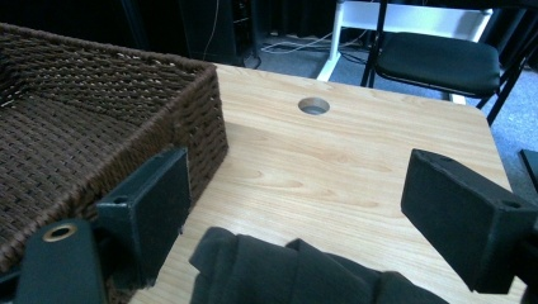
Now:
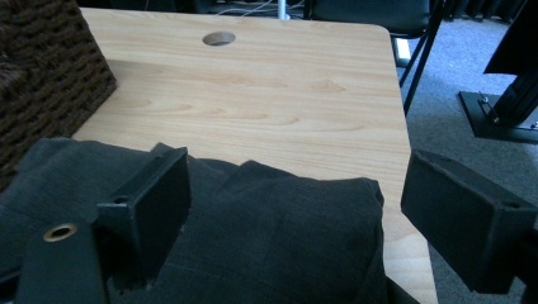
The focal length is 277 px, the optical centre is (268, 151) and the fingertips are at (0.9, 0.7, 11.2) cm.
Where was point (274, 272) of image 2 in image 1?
out of view
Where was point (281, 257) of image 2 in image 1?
out of view
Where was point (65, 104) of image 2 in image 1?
[197, 176]
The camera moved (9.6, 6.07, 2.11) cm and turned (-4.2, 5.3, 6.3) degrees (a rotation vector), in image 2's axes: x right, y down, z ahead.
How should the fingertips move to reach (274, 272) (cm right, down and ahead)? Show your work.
Same point in image 1: out of view, so can't triangulate
Depth ≈ 13.6 cm
Right of the camera = (x - centre x) · depth / focal length = (274 - 268) · 13.6 / 277 = 0.3 cm
Down from the camera = (y - centre y) · depth / focal length = (272 - 151) · 13.6 / 277 = 5.9 cm
From the fingertips = (right, down, depth) - fingertips = (0.3, 5.9, 13.6) - (0.9, 0.7, 11.2) = (-0.6, 5.2, 2.4) cm
Between the fingers? no
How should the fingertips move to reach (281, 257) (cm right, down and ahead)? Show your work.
Same point in image 1: out of view, so can't triangulate
Depth ≈ 13.9 cm
Right of the camera = (x - centre x) · depth / focal length = (281 - 268) · 13.9 / 277 = 0.7 cm
Down from the camera = (y - centre y) · depth / focal length = (257 - 151) · 13.9 / 277 = 5.3 cm
From the fingertips = (right, down, depth) - fingertips = (0.7, 5.3, 13.9) - (0.9, 0.7, 11.2) = (-0.2, 4.6, 2.7) cm
Between the fingers? no
